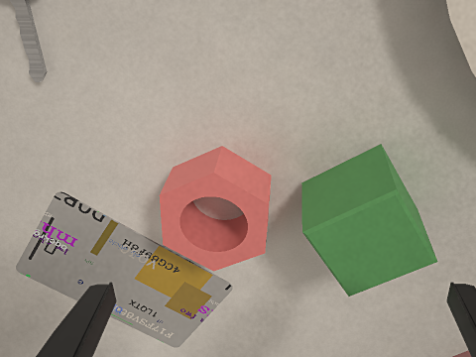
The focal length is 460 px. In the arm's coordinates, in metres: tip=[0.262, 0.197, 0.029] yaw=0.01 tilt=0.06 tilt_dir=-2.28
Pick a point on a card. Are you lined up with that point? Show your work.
Card: pixel (125, 260)
Where the gripper would land: (286, 163)
Gap right in the image ≈ -0.070 m
Gap up in the image ≈ -0.049 m
Image right, in the arm's axes = (cos(yaw), sin(yaw)) = (cos(0.01), sin(0.01)) = (1.000, 0.010)
Image up, in the arm's axes = (-sin(yaw), cos(yaw)) = (-0.010, 1.000)
Move = gap right × image right + gap up × image up = -0.070 × (1.000, 0.010) + (-0.049) × (-0.010, 1.000) = (-0.070, -0.050) m
Goal = tip + move = (0.262, 0.197) + (-0.070, -0.050) = (0.192, 0.147) m
Length of the move = √((-0.070)² + (-0.050)²) = 0.086 m
Lined up (within 0.02 m)? 0.086 ≥ 0.02, so no
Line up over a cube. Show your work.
Cube: pixel (364, 222)
Where the gripper would land: (286, 163)
Gap right in the image ≈ 0.026 m
Gap up in the image ≈ -0.002 m
Image right, in the arm's axes = (cos(yaw), sin(yaw)) = (cos(0.01), sin(0.01)) = (1.000, 0.010)
Image up, in the arm's axes = (-sin(yaw), cos(yaw)) = (-0.010, 1.000)
Move = gap right × image right + gap up × image up = 0.026 × (1.000, 0.010) + (-0.002) × (-0.010, 1.000) = (0.026, -0.002) m
Goal = tip + move = (0.262, 0.197) + (0.026, -0.002) = (0.288, 0.195) m
Length of the move = √(0.026² + (-0.002)²) = 0.026 m
Lined up to begin with (within 0.02 m)? 0.026 ≥ 0.02, so no
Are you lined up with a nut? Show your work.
Nut: pixel (208, 231)
Where the gripper would land: (286, 163)
Gap right in the image ≈ -0.030 m
Gap up in the image ≈ -0.026 m
Image right, in the arm's axes = (cos(yaw), sin(yaw)) = (cos(0.01), sin(0.01)) = (1.000, 0.010)
Image up, in the arm's axes = (-sin(yaw), cos(yaw)) = (-0.010, 1.000)
Move = gap right × image right + gap up × image up = -0.030 × (1.000, 0.010) + (-0.026) × (-0.010, 1.000) = (-0.030, -0.026) m
Goal = tip + move = (0.262, 0.197) + (-0.030, -0.026) = (0.232, 0.171) m
Length of the move = √((-0.030)² + (-0.026)²) = 0.040 m
Lined up (within 0.02 m)? 0.040 ≥ 0.02, so no
